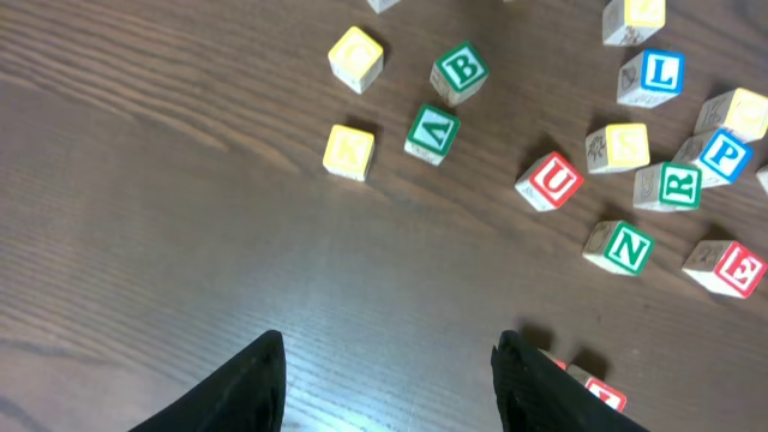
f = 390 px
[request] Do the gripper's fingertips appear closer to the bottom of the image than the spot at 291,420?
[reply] nope
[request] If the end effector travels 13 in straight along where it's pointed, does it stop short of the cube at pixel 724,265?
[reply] nope
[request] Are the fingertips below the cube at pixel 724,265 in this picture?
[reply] yep
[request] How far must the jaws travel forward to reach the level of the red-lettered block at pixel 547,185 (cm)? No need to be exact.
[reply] 18
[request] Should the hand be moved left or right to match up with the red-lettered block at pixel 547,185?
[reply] right
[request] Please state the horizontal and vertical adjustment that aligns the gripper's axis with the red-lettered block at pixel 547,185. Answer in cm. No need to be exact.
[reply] 11 right, 3 down
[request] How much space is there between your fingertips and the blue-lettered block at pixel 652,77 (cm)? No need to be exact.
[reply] 30
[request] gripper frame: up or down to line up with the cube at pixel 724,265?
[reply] down
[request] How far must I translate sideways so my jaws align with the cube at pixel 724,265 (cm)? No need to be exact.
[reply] 24 right
